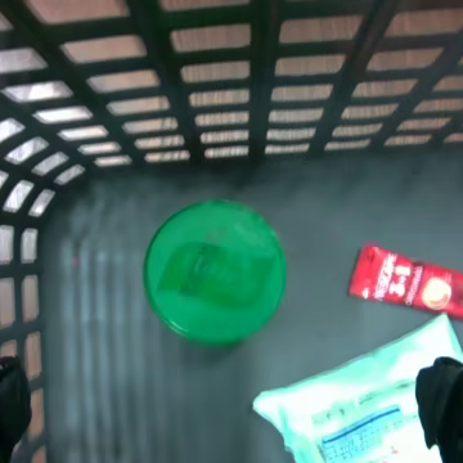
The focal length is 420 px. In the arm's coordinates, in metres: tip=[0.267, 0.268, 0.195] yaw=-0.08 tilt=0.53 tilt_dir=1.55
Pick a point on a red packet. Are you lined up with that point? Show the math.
Red packet: pixel (399, 281)
Spot straight below the gripper: (234, 323)
Error right in the picture ≈ 0.100 m
Error up in the picture ≈ 0.017 m
Picture right, in the arm's axes = (cos(yaw), sin(yaw)) = (cos(-0.08), sin(-0.08)) = (0.997, -0.080)
Picture up, in the arm's axes = (-sin(yaw), cos(yaw)) = (0.080, 0.997)
Move = error right × picture right + error up × picture up = 0.100 × (0.997, -0.080) + 0.017 × (0.080, 0.997) = (0.101, 0.009) m
Target = tip + move = (0.267, 0.268) + (0.101, 0.009) = (0.368, 0.277) m
Length of the move = √(0.101² + 0.009²) = 0.101 m
Lined up (within 0.02 m)? 0.101 ≥ 0.02, so no
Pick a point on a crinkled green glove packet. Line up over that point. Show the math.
Crinkled green glove packet: pixel (341, 416)
Spot straight below the gripper: (234, 323)
Error right in the picture ≈ 0.061 m
Error up in the picture ≈ -0.059 m
Picture right, in the arm's axes = (cos(yaw), sin(yaw)) = (cos(-0.08), sin(-0.08)) = (0.997, -0.080)
Picture up, in the arm's axes = (-sin(yaw), cos(yaw)) = (0.080, 0.997)
Move = error right × picture right + error up × picture up = 0.061 × (0.997, -0.080) + (-0.059) × (0.080, 0.997) = (0.056, -0.064) m
Target = tip + move = (0.267, 0.268) + (0.056, -0.064) = (0.323, 0.204) m
Length of the move = √(0.056² + (-0.064)²) = 0.085 m
Lined up before the move (within 0.02 m)? 0.085 ≥ 0.02, so no
